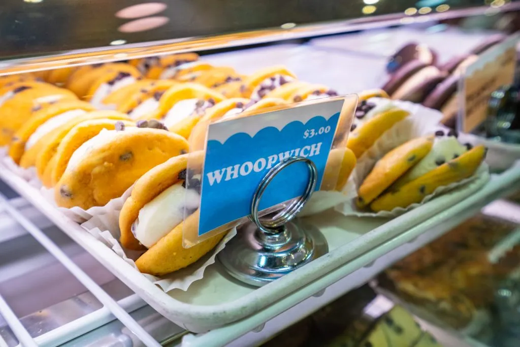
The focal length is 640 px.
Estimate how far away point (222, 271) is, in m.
0.351
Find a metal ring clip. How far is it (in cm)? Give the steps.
Position in the image: (292, 205)
Edges: (259, 229), (309, 159)
Apparent size = sqrt((309 - 259)^2 + (229 - 159)^2) = 86 px
True size: about 4.6 cm
Depth = focal length * true size / apparent size = 640 * 4.6 / 86 = 34.2 cm
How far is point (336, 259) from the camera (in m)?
0.345
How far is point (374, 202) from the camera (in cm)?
40.4
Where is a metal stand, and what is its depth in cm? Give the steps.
Position in the image: (274, 237)
Edges: (244, 281), (317, 170)
Apparent size = sqrt((317 - 244)^2 + (281 - 170)^2) = 133 px
True size: about 7.3 cm
Depth = focal length * true size / apparent size = 640 * 7.3 / 133 = 35.1 cm
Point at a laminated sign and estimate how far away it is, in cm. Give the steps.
Position in the image: (260, 155)
Edges: (185, 211), (355, 97)
Apparent size = sqrt((355 - 185)^2 + (211 - 97)^2) = 205 px
True size: about 10.3 cm
Depth = focal length * true size / apparent size = 640 * 10.3 / 205 = 32.2 cm
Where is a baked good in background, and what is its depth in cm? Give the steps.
Position in the image: (114, 163)
Edges: (55, 195), (173, 133)
Apparent size = sqrt((173 - 55)^2 + (195 - 133)^2) = 133 px
True size: about 7.4 cm
Depth = focal length * true size / apparent size = 640 * 7.4 / 133 = 35.6 cm
